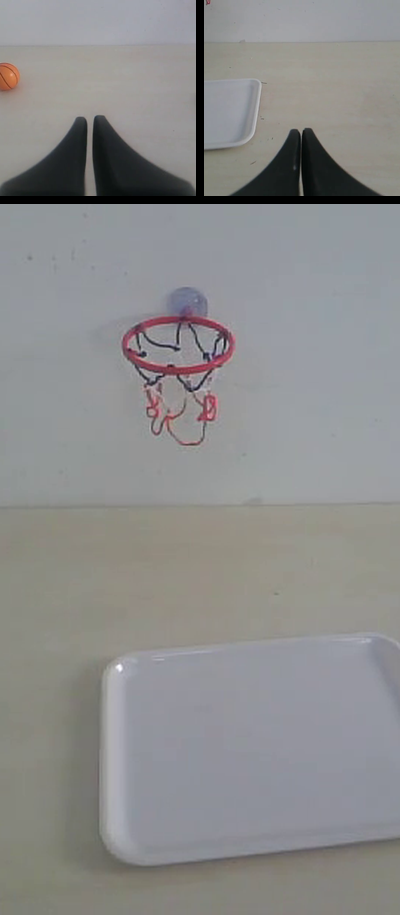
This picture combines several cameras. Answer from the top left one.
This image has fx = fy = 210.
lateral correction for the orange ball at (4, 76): Left by 18.4 centimeters
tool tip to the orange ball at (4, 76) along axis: 33.4 centimeters
